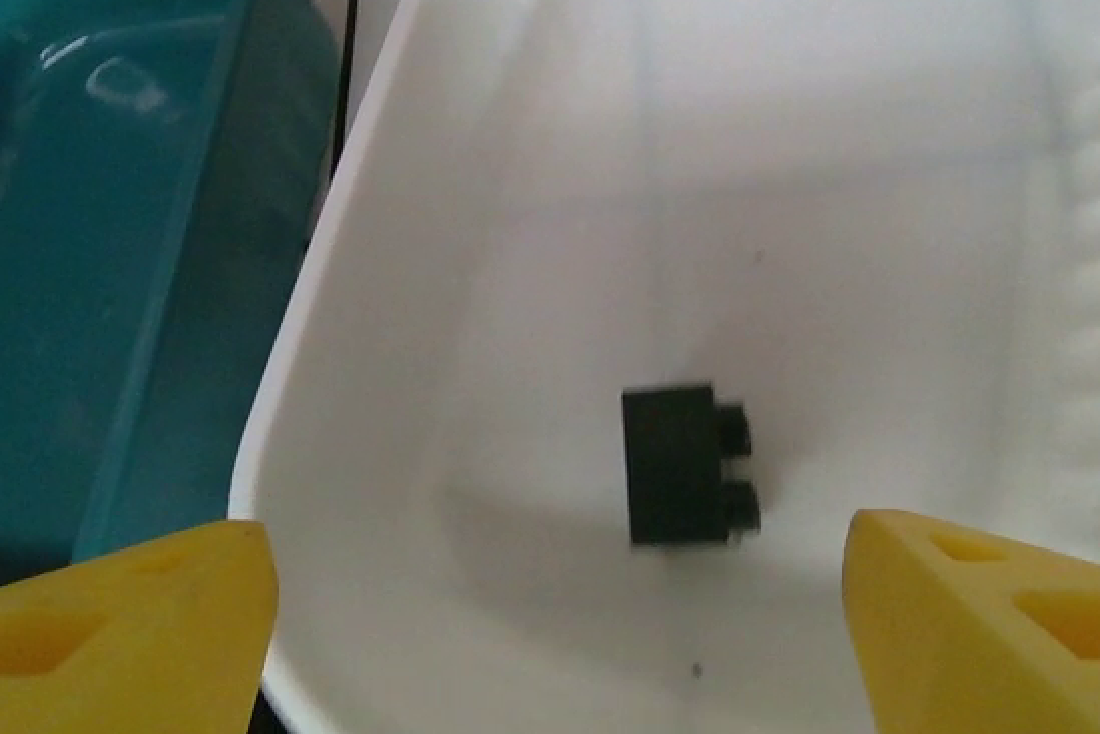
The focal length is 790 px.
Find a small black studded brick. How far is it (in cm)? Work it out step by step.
Location: (684, 468)
Opposite edges: (685, 385), (695, 545)
Span in pixels = sqrt((695 - 685)^2 + (545 - 385)^2) = 160 px
True span ≈ 3.1 cm
Depth = focal length * true span / span in pixels = 790 * 3.1 / 160 = 15.3 cm
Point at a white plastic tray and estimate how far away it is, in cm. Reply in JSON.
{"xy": [838, 79], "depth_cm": 21.0}
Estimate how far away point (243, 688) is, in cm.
8.5
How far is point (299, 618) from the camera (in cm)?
14.3
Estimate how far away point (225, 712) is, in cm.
8.1
